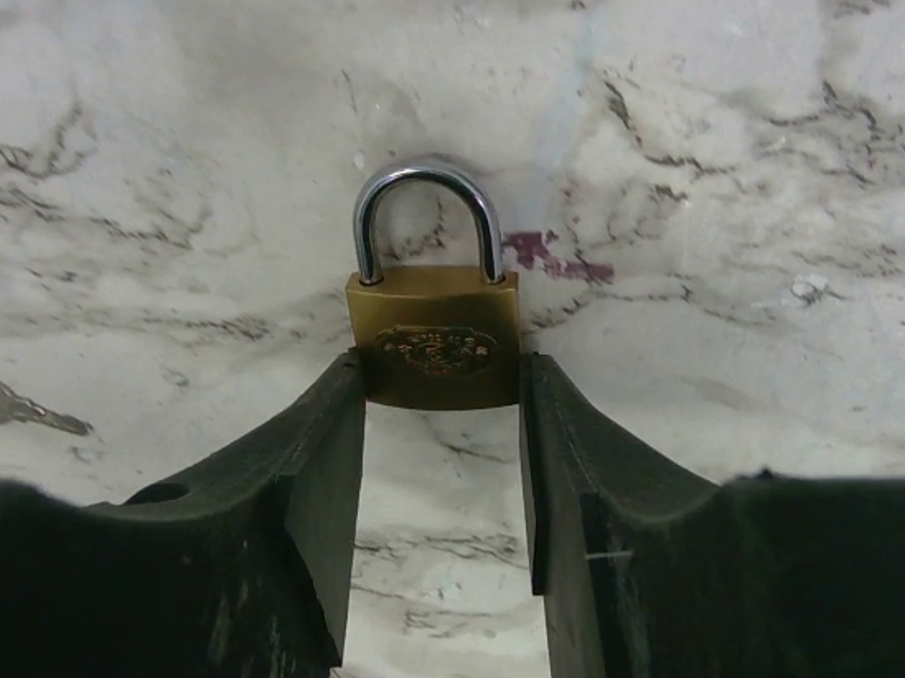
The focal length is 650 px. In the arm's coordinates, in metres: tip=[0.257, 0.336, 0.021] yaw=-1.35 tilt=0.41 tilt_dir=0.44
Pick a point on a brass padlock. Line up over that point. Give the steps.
Brass padlock: pixel (436, 327)
Going straight down, the gripper lands at: (454, 371)
Error right in the picture ~ -0.003 m
Error up in the picture ~ 0.015 m
Picture right, in the arm's axes = (cos(yaw), sin(yaw)) = (cos(-1.35), sin(-1.35)) = (0.219, -0.976)
Picture up, in the arm's axes = (-sin(yaw), cos(yaw)) = (0.976, 0.219)
Move = error right * picture right + error up * picture up = -0.003 * (0.219, -0.976) + 0.015 * (0.976, 0.219) = (0.014, 0.006) m
Goal = tip + move = (0.257, 0.336) + (0.014, 0.006) = (0.271, 0.342) m
Length of the move = sqrt(0.014**2 + 0.006**2) = 0.015 m
Already lined up (within 0.02 m)? 0.015 < 0.02, so yes
